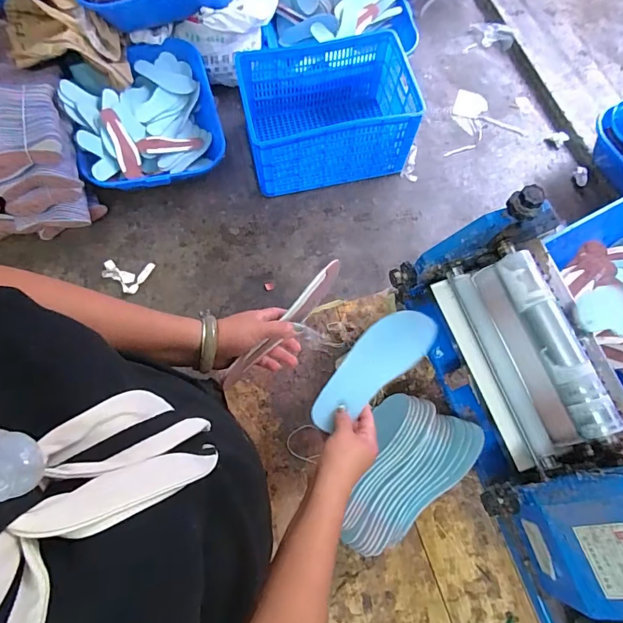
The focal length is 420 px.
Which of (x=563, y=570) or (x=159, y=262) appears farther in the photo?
(x=159, y=262)

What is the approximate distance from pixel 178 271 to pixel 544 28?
1959 millimetres

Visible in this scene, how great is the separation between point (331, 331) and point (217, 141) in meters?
1.121

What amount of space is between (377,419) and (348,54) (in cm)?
143.1

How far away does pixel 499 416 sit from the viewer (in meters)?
0.639

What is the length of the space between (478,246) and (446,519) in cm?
42.7

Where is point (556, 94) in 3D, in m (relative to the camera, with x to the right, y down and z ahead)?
(1.019, -0.908, 1.763)

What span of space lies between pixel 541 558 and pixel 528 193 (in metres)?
0.490

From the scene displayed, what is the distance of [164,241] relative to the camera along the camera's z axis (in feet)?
5.087

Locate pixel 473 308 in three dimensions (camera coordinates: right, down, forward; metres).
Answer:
(0.249, -0.005, 0.654)

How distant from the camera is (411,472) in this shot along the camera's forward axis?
0.631m

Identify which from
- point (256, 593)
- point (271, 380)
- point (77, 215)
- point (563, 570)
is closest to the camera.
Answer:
point (256, 593)

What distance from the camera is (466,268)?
0.701 metres

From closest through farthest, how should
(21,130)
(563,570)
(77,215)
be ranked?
(563,570) → (21,130) → (77,215)

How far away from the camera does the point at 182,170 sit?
1495 mm

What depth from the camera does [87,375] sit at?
216mm

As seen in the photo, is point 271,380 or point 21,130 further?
point 21,130

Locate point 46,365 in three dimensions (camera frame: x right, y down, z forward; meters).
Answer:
(-0.128, 0.026, 0.201)

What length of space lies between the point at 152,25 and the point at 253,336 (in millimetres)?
1577

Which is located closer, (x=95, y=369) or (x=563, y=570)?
(x=95, y=369)

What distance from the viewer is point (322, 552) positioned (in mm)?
411

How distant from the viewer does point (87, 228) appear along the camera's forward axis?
151.8 centimetres

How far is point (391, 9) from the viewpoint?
5.632 feet
